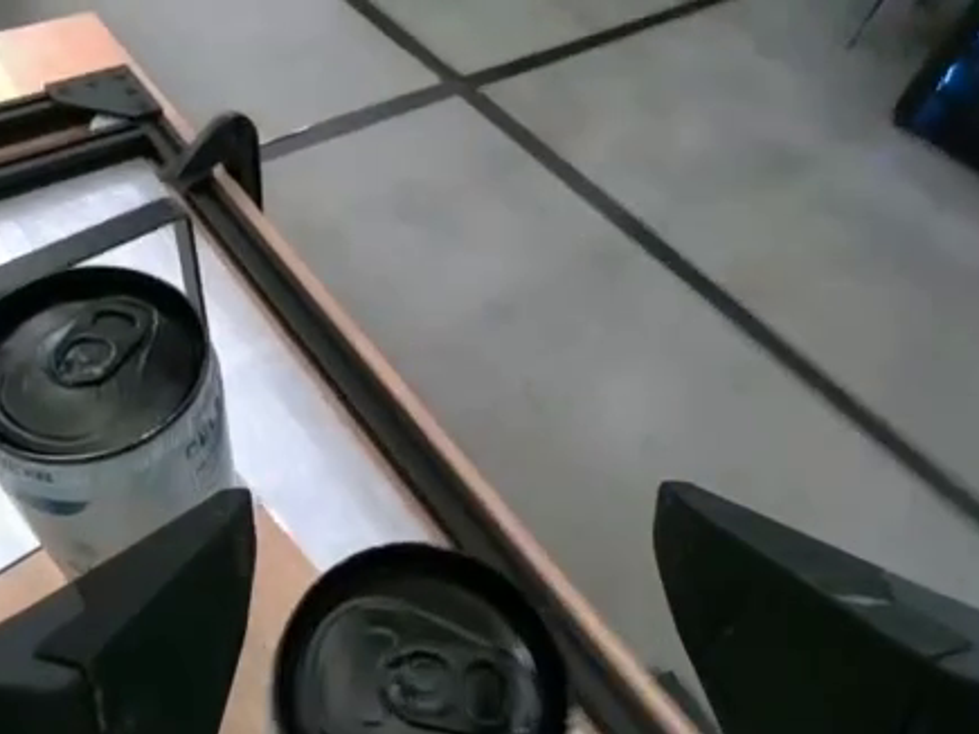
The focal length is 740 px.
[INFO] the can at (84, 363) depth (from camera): 16.2 centimetres
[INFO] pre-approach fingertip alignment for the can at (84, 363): 7.9 centimetres left, 0.7 centimetres up
